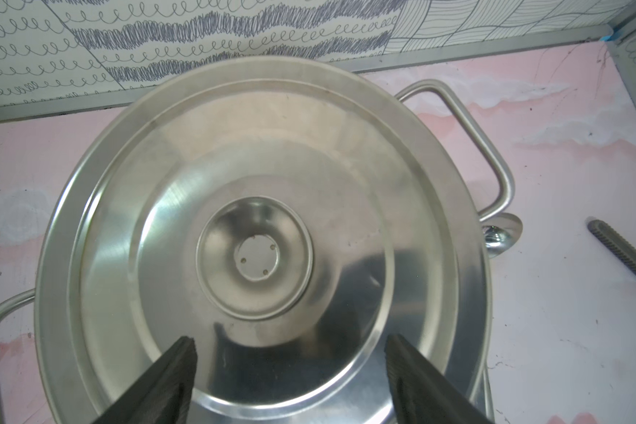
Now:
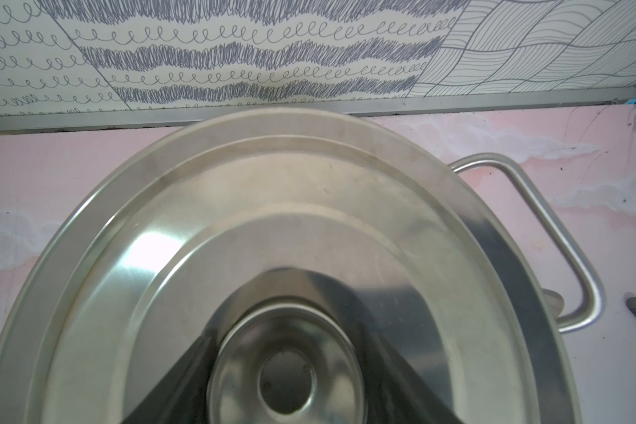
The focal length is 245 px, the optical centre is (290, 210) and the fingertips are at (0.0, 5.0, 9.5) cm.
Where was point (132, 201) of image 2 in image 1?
[131, 143]
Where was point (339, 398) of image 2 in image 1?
[295, 260]
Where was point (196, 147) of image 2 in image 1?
[178, 95]
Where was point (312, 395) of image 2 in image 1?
[276, 263]
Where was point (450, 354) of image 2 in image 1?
[382, 228]
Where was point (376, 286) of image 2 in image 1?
[323, 183]
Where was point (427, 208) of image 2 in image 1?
[368, 125]
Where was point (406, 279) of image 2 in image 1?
[348, 177]
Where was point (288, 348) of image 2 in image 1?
[257, 233]
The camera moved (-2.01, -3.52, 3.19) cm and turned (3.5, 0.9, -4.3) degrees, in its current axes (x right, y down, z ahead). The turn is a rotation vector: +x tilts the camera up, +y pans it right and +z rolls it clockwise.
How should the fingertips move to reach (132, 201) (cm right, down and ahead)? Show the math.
Same point in image 1: (131, 143)
Lens distortion: small, but non-square pixels can throw off triangulation
Estimated depth ≈ 12.8 cm
Right of the camera = (x - centre x) × depth / focal length = (132 - 290) × 12.8 / 245 = -8.3 cm
Down from the camera = (y - centre y) × depth / focal length = (201 - 210) × 12.8 / 245 = -0.5 cm
From the fingertips = (right, down, depth) - fingertips = (-8.3, -0.5, 12.8) - (0.0, 5.0, 9.5) = (-8.3, -5.5, 3.3) cm
Between the fingers? no
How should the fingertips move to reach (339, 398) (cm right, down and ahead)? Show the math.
Same point in image 1: (295, 260)
Lens distortion: small
Corrected for the turn = (295, 260) rotated by (-3.5, -0.9, 4.3) degrees = (287, 276)
Shift in y = 276 - 398 = -122 px
Pixels from centre = 276 - 210 = 66 px
Depth = (focal length × move down - pixels from centre × move ahead) / shift = (245 × (-3.52) - 66 × 3.19) / (-122) = (-862.4 - 210.54) / (-122) = -1072.94 / (-122) = 8.8 cm
Right of the camera ≈ 1.8 cm
Down from the camera ≈ 6.3 cm
From the fingertips = (right, down, depth) - fingertips = (1.8, 6.3, 8.8) - (0.0, 5.0, 9.5) = (1.8, 1.3, -0.7) cm
Between the fingers? yes
